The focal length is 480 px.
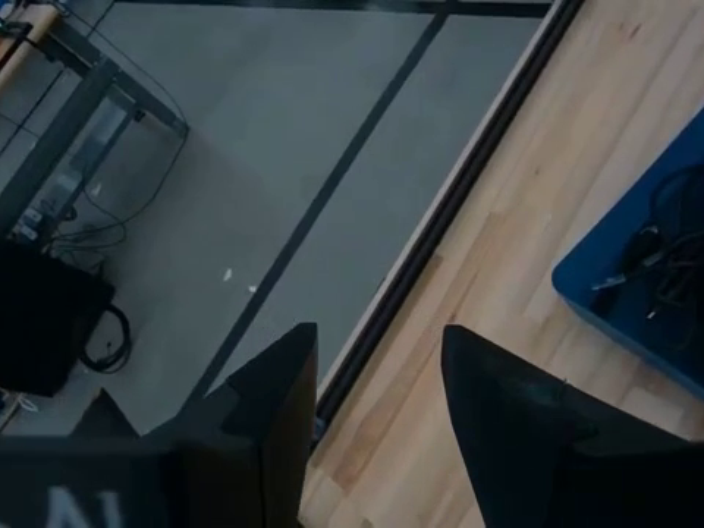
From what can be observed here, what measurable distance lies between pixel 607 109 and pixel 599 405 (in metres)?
0.609

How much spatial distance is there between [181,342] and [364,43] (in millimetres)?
1665

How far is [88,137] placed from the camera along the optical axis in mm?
2902

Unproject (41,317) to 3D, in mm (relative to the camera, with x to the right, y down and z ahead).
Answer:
(-1432, 247, 2144)

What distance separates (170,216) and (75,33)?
37.52 inches

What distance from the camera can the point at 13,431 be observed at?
2.364 m

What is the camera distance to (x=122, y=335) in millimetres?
2236

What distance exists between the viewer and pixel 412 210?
5.757 ft

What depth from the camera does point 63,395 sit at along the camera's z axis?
2.287 meters

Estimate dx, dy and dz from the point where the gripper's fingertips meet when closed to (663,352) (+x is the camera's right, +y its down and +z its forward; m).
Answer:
(0.262, 0.057, 0.303)

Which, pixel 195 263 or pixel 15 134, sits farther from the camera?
pixel 15 134

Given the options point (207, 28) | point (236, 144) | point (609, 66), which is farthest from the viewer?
point (207, 28)

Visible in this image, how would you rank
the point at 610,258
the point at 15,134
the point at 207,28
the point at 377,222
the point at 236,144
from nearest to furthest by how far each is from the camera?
1. the point at 610,258
2. the point at 377,222
3. the point at 236,144
4. the point at 15,134
5. the point at 207,28

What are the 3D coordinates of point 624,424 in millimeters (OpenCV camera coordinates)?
(37, 22, 64)

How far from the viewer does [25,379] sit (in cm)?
212.5

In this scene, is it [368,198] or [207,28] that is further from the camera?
[207,28]

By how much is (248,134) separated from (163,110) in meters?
0.608

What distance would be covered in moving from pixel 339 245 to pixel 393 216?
0.789 ft

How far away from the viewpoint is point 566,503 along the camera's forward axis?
0.198 feet

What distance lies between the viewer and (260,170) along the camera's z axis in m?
2.288

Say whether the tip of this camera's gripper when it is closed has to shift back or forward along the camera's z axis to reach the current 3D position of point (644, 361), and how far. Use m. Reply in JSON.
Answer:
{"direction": "forward", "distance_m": 0.335}

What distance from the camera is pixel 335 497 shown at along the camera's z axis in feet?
1.741

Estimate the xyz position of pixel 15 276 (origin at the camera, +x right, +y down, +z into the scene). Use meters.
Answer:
(-1.471, 0.054, 2.029)

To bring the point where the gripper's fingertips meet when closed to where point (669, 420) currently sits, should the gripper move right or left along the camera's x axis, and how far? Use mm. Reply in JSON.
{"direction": "right", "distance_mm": 272}

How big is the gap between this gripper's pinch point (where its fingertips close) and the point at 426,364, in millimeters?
454

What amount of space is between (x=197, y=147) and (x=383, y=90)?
3.757 feet

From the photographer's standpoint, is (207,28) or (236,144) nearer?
(236,144)
